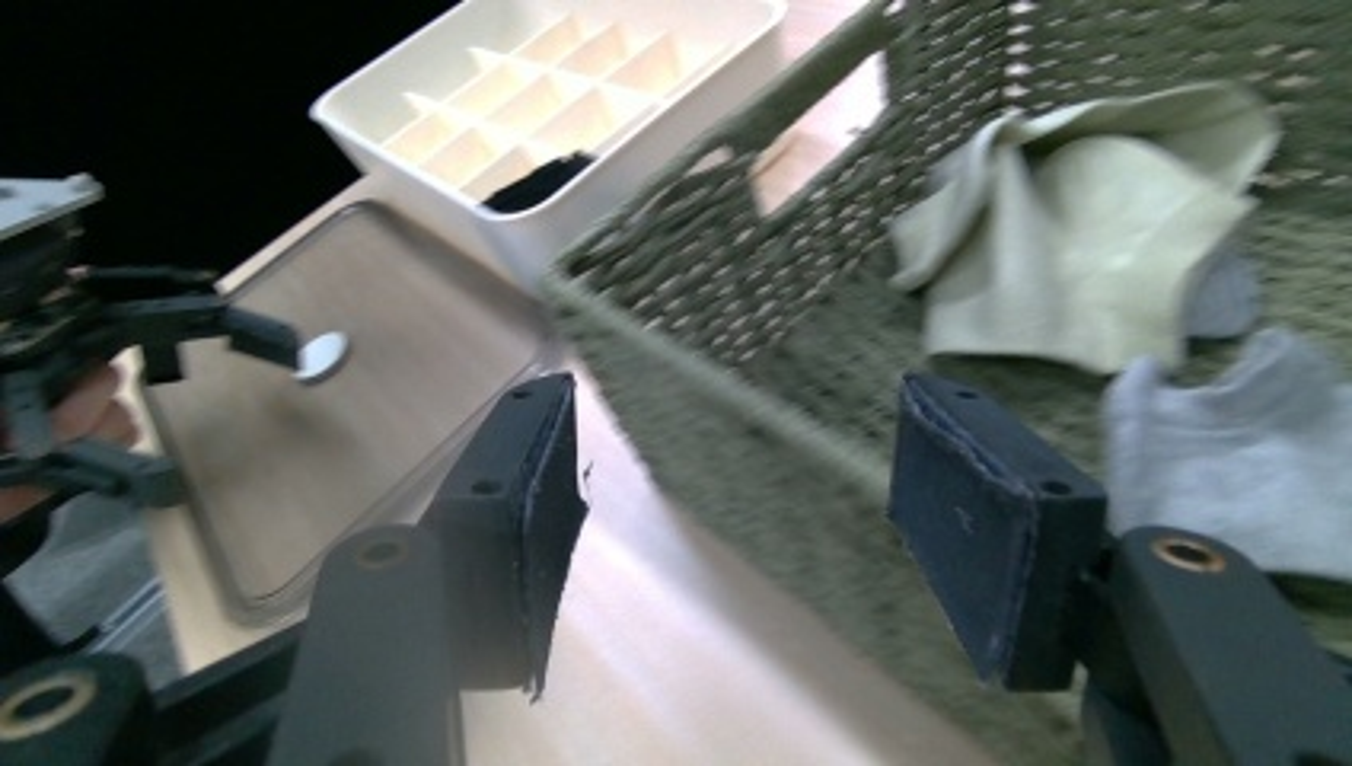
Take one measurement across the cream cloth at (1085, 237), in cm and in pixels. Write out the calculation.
True size: about 9.9 cm
Edges: (1085, 103), (1085, 368)
Size in the image = 368 - 103 = 265 px
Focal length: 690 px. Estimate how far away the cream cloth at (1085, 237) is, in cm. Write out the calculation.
Distance from the camera = focal length * true size / size in the image = 690 * 9.9 / 265 = 25.8 cm
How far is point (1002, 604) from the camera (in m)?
0.073
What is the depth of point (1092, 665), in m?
0.070
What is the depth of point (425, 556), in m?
0.067
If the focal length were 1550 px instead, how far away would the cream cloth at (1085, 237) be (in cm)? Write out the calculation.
Distance from the camera = focal length * true size / size in the image = 1550 * 9.9 / 265 = 57.9 cm
